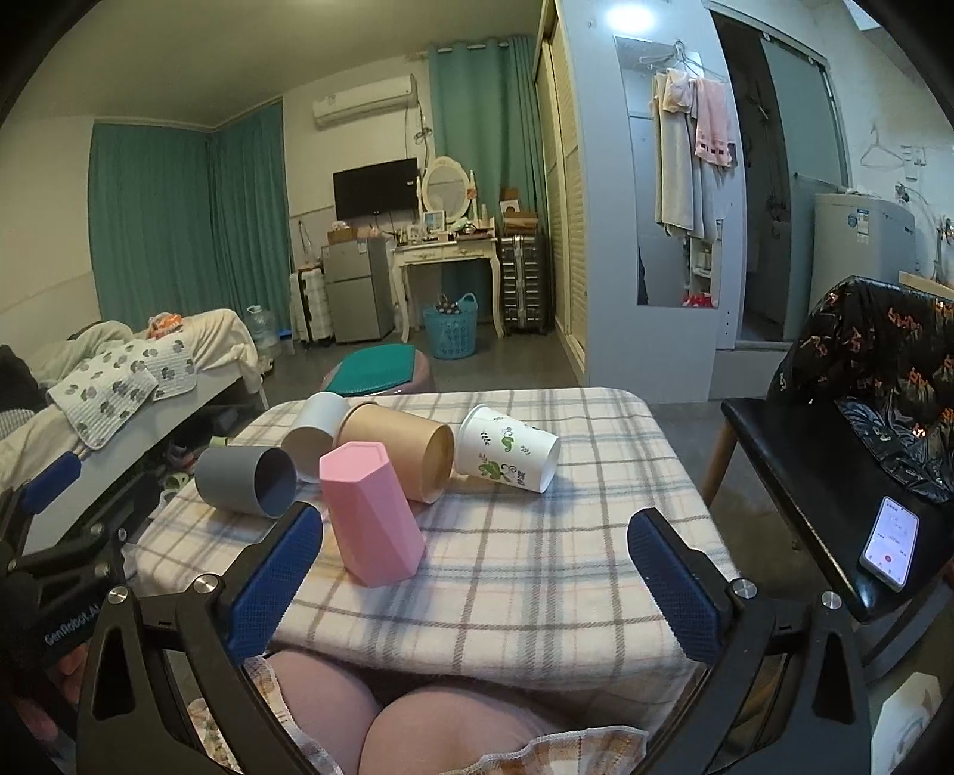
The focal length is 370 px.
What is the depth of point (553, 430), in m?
0.425
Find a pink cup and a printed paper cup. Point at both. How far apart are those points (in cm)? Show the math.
Pink cup: at (368, 514), depth ≈ 22.1 cm
Printed paper cup: at (507, 456), depth ≈ 30.9 cm
Offset across the image ≈ 9.8 cm
Depth offset = 30.9 - 22.1 = 8.8 cm
Total distance = sqrt(offset across the image^2 + depth offset^2) = sqrt(9.8^2 + 8.8^2) = 13.2 cm
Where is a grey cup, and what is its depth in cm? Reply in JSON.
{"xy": [244, 479], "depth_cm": 28.0}
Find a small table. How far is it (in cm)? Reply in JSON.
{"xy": [536, 573], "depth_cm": 24.5}
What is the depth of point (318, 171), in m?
2.537
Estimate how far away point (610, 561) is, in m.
0.242
